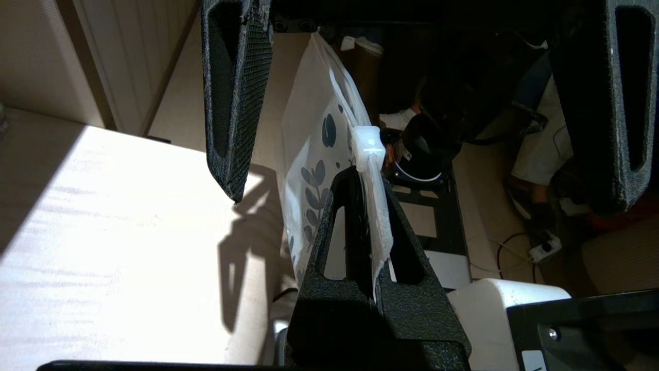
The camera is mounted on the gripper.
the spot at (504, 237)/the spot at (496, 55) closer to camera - The spot at (496, 55).
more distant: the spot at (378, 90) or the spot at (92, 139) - The spot at (378, 90).
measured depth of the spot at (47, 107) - 30.7 cm.
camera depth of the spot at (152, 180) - 31.4 cm.
